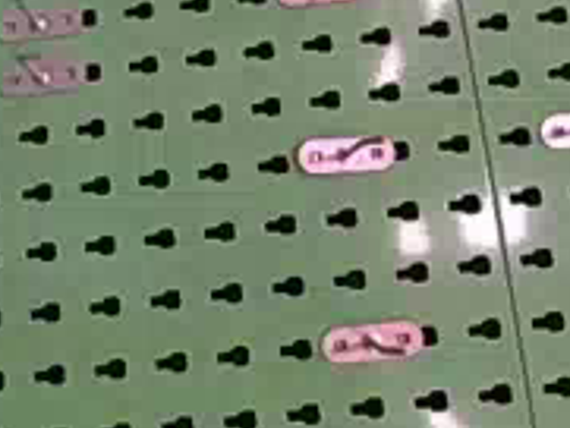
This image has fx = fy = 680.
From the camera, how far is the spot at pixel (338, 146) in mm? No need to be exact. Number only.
647
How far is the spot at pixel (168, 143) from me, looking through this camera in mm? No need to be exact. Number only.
645
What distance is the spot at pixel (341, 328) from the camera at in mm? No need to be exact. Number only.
637
